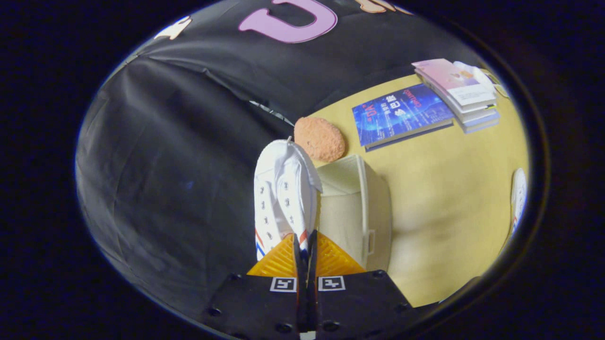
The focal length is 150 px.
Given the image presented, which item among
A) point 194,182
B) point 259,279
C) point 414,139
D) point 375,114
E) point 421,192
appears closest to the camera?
point 259,279

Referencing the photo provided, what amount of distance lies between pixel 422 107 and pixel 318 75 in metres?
0.46

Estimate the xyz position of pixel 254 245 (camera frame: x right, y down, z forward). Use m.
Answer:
(-0.231, 0.347, 0.589)

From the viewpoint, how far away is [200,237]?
16.89 inches

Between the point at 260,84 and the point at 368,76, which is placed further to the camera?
the point at 260,84

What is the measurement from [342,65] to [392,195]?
0.58 meters

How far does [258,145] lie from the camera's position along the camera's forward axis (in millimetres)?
683

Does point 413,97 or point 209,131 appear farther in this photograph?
point 209,131

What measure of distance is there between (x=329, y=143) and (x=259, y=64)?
1.692ft

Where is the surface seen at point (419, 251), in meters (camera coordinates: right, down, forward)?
(0.232, 0.180, 0.219)

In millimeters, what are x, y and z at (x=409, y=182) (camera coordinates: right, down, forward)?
(228, 17, 294)

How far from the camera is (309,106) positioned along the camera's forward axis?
70.5 cm

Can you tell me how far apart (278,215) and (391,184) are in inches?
11.42

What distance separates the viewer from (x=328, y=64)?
46.1 cm

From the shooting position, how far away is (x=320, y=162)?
0.50 metres

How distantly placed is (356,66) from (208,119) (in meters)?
0.67

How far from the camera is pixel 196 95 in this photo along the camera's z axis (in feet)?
1.53

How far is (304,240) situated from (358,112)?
437 mm

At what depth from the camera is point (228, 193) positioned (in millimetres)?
560

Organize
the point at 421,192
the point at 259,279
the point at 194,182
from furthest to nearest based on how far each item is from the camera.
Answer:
the point at 194,182 → the point at 421,192 → the point at 259,279

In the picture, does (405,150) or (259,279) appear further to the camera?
(405,150)

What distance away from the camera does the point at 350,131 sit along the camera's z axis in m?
0.47

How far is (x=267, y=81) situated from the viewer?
1.846 feet
